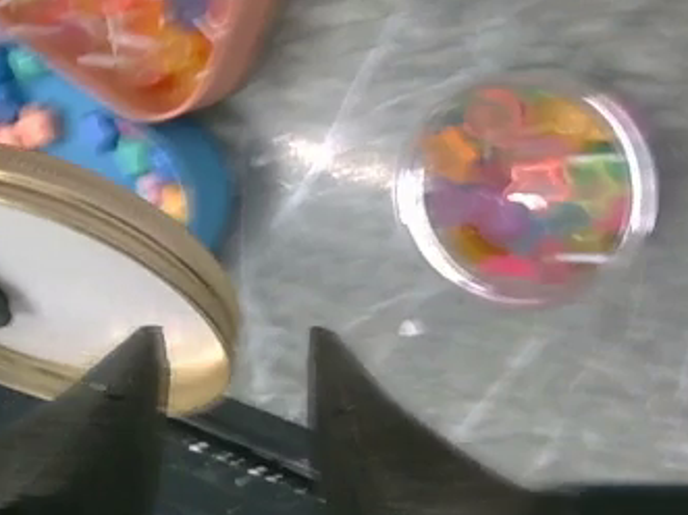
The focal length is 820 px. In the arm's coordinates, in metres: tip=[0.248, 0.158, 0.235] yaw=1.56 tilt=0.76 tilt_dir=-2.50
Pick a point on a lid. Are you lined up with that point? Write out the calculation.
Lid: pixel (88, 262)
Spot straight below the gripper: (236, 345)
Offset right in the image ≈ -0.025 m
Offset up in the image ≈ 0.015 m
Image right, in the arm's axes = (cos(yaw), sin(yaw)) = (cos(1.56), sin(1.56)) = (0.011, 1.000)
Image up, in the arm's axes = (-sin(yaw), cos(yaw)) = (-1.000, 0.011)
Move = offset right × image right + offset up × image up = -0.025 × (0.011, 1.000) + 0.015 × (-1.000, 0.011) = (-0.015, -0.025) m
New position = tip + move = (0.248, 0.158) + (-0.015, -0.025) = (0.233, 0.133) m
Distance to move = √((-0.015)² + (-0.025)²) = 0.029 m
Lined up (within 0.02 m)? 0.029 ≥ 0.02, so no
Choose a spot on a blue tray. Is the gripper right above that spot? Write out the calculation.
Blue tray: pixel (186, 152)
Spot straight below the gripper: (236, 345)
Offset right in the image ≈ -0.145 m
Offset up in the image ≈ -0.008 m, ignoring height (the point only appears above the landing spot because of the viewpoint)
Image right, in the arm's axes = (cos(yaw), sin(yaw)) = (cos(1.56), sin(1.56)) = (0.011, 1.000)
Image up, in the arm's axes = (-sin(yaw), cos(yaw)) = (-1.000, 0.011)
Move = offset right × image right + offset up × image up = -0.145 × (0.011, 1.000) + (-0.008) × (-1.000, 0.011) = (0.006, -0.145) m
New position = tip + move = (0.248, 0.158) + (0.006, -0.145) = (0.254, 0.013) m
Distance to move = √(0.006² + (-0.145)²) = 0.145 m
Lined up (within 0.02 m)? 0.145 ≥ 0.02, so no
